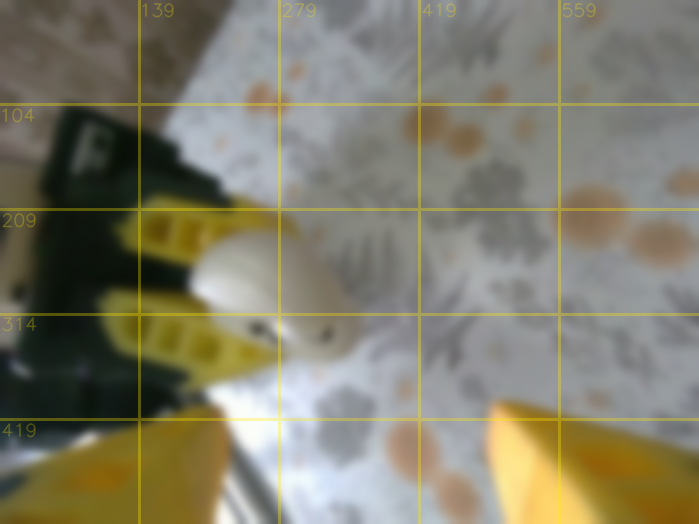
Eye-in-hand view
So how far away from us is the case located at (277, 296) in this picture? Approx. 11.4 cm
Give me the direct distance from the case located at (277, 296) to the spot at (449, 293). Approx. 21.3 cm
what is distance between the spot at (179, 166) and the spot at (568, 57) Approx. 27.3 cm
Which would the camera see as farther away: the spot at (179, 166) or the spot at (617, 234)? The spot at (617, 234)
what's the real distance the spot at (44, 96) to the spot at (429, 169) Approx. 50.4 cm
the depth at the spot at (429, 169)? Approx. 33.6 cm
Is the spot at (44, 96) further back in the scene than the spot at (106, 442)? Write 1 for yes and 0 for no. 1
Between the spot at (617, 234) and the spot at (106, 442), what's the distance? Approx. 27.9 cm
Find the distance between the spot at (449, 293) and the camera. Approx. 30.6 cm
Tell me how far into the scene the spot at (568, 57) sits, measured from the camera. Approx. 29.6 cm
